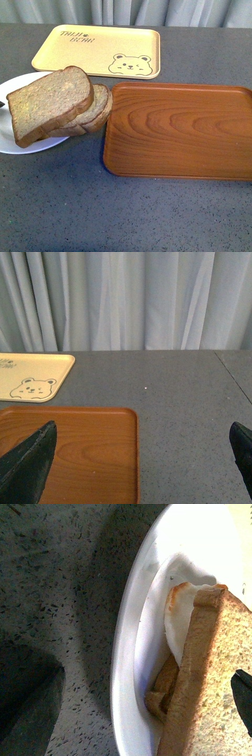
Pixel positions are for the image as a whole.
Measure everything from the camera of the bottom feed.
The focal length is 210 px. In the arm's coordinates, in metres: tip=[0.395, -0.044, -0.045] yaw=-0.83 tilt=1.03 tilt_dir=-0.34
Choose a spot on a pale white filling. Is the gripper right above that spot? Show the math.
Pale white filling: pixel (179, 617)
Spot straight below the gripper: (98, 665)
Gap right in the image ≈ 0.058 m
Gap up in the image ≈ 0.026 m
Image right, in the arm's axes = (cos(yaw), sin(yaw)) = (cos(-0.83), sin(-0.83)) = (0.675, -0.738)
Image up, in the arm's axes = (-sin(yaw), cos(yaw)) = (0.738, 0.675)
Move = gap right × image right + gap up × image up = 0.058 × (0.675, -0.738) + 0.026 × (0.738, 0.675) = (0.058, -0.025) m
Target = tip + move = (0.395, -0.044) + (0.058, -0.025) = (0.453, -0.069) m
Length of the move = √(0.058² + (-0.025)²) = 0.063 m
Lined up (within 0.02 m)? 0.063 ≥ 0.02, so no
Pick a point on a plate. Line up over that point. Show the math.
Plate: pixel (132, 633)
Spot straight below the gripper: (98, 665)
Gap right in the image ≈ -0.009 m (measured in the arm's xy plane; from this camera angle, the point appears right of the landing spot)
Gap up in the image ≈ 0.022 m
Image right, in the arm's axes = (cos(yaw), sin(yaw)) = (cos(-0.83), sin(-0.83)) = (0.675, -0.738)
Image up, in the arm's axes = (-sin(yaw), cos(yaw)) = (0.738, 0.675)
Move = gap right × image right + gap up × image up = -0.009 × (0.675, -0.738) + 0.022 × (0.738, 0.675) = (0.010, 0.021) m
Target = tip + move = (0.395, -0.044) + (0.010, 0.021) = (0.405, -0.023) m
Length of the move = √(0.010² + 0.021²) = 0.023 m
Lined up before moving (within 0.02 m)? 0.023 ≥ 0.02, so no
